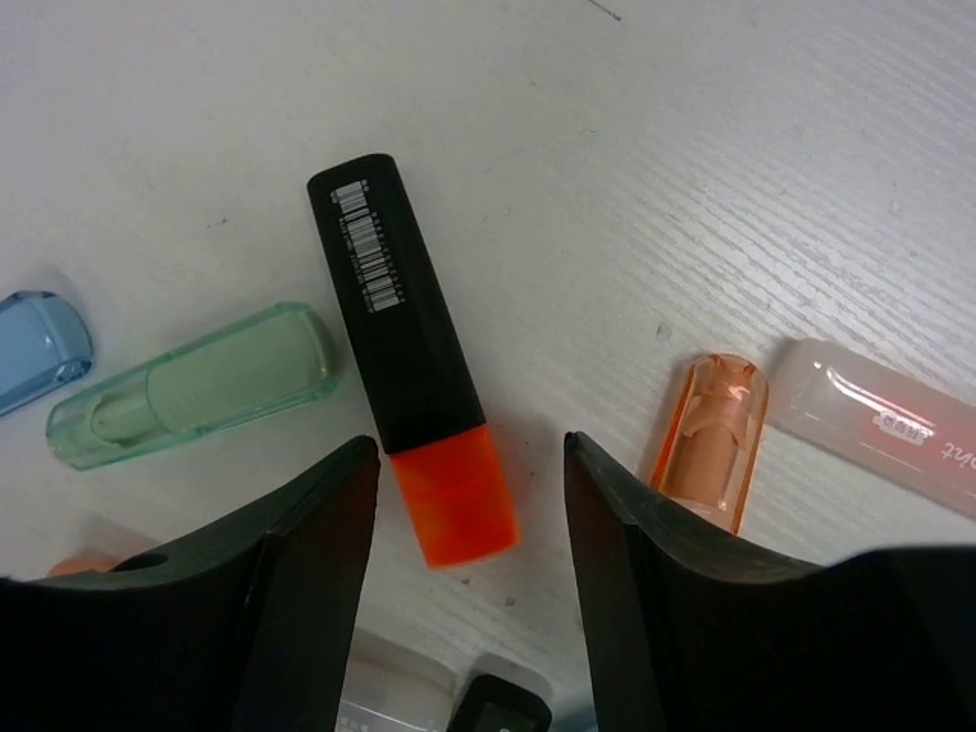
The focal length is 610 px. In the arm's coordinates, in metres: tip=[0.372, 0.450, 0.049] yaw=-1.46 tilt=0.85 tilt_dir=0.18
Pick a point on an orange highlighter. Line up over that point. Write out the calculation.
Orange highlighter: pixel (424, 404)
Where the gripper would land: (469, 448)
Gap right in the picture: about -0.011 m
Gap up in the picture: about 0.010 m
Picture right, in the arm's axes = (cos(yaw), sin(yaw)) = (cos(-1.46), sin(-1.46)) = (0.111, -0.994)
Picture up, in the arm's axes = (-sin(yaw), cos(yaw)) = (0.994, 0.111)
Move = gap right * picture right + gap up * picture up = -0.011 * (0.111, -0.994) + 0.010 * (0.994, 0.111) = (0.009, 0.012) m
New position = tip + move = (0.372, 0.450) + (0.009, 0.012) = (0.381, 0.462) m
Length of the move = sqrt(0.009^2 + 0.012^2) = 0.015 m
Already lined up (within 0.02 m)? 0.015 < 0.02, so yes
